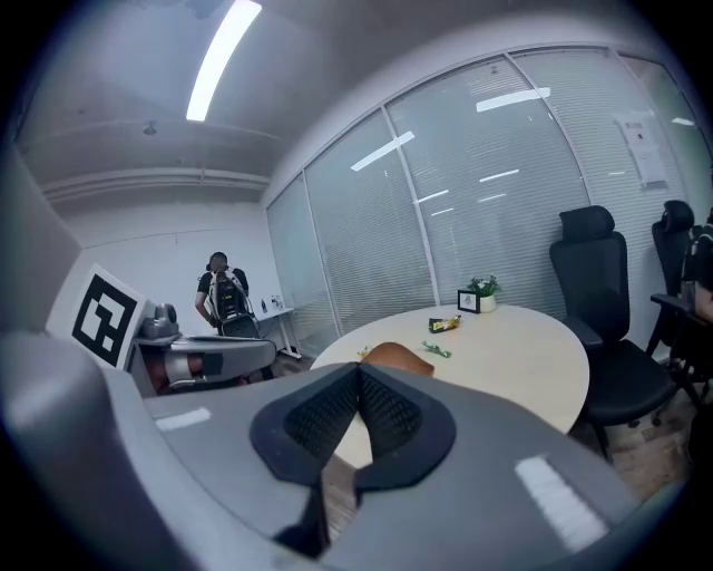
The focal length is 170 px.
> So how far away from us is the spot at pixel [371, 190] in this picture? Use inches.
Approx. 49.3 inches
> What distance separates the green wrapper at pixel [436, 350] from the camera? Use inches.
Approx. 20.6 inches
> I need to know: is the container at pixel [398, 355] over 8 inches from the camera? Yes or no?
Yes
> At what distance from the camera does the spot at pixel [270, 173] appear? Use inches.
Approx. 84.2 inches
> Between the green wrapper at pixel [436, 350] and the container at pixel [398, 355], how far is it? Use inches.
Approx. 6.1 inches
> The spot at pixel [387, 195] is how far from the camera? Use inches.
Approx. 46.6 inches
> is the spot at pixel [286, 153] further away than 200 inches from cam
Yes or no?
No
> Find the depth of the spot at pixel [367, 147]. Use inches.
Approx. 46.8 inches
